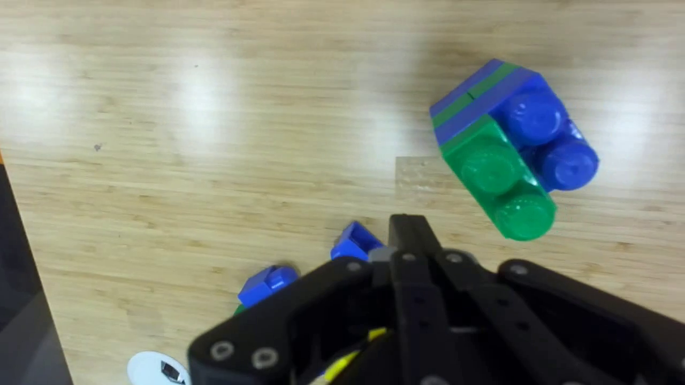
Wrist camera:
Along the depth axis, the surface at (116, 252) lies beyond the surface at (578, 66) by fifteen centimetres.
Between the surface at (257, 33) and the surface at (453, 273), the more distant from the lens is the surface at (257, 33).
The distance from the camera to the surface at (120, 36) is thirty-five centimetres.
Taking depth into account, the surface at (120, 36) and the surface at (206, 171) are fourteen centimetres apart.
